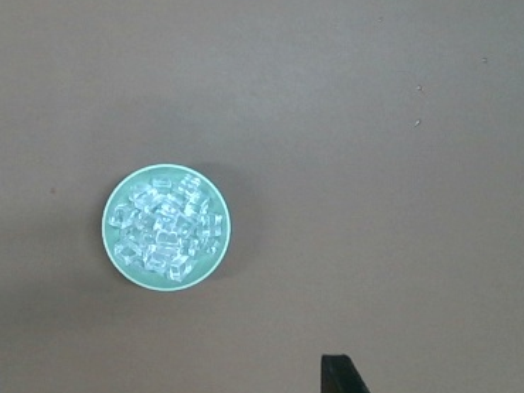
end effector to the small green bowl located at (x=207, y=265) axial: 410 millimeters.
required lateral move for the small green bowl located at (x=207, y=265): Right.
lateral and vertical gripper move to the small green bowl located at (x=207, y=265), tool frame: 27 millimeters to the right, 92 millimeters down.
